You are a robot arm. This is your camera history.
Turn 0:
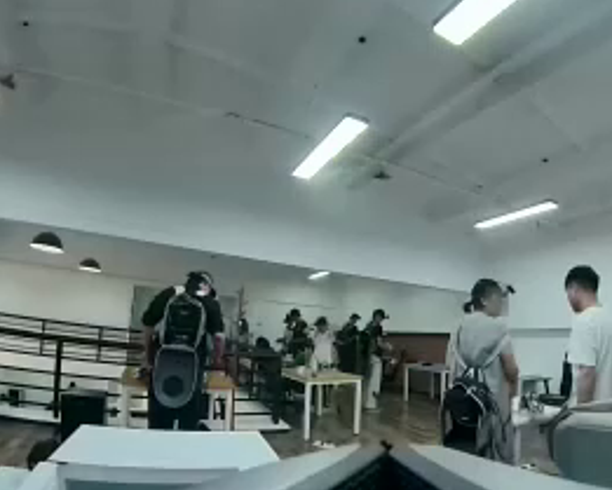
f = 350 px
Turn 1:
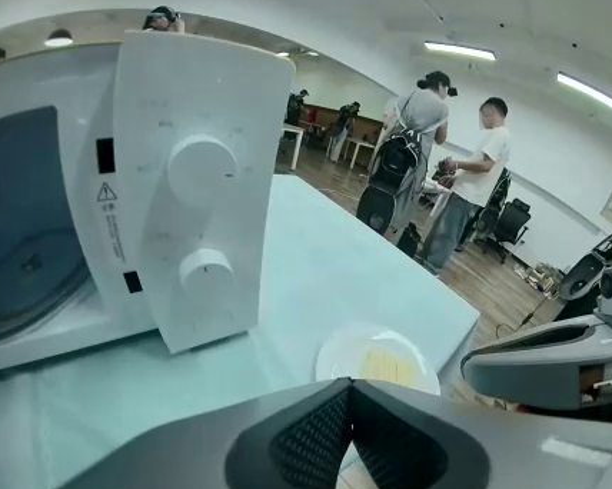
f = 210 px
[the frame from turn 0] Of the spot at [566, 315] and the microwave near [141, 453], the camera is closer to the microwave near [141, 453].
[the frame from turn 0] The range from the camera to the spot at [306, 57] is 3.09 m.
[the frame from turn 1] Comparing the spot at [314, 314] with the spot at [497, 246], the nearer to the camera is the spot at [314, 314].
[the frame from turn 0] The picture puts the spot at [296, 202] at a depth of 4.94 m.
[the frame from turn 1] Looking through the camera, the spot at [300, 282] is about 0.34 m away.
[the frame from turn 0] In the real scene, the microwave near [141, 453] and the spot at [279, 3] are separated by 3.02 m, point to point.
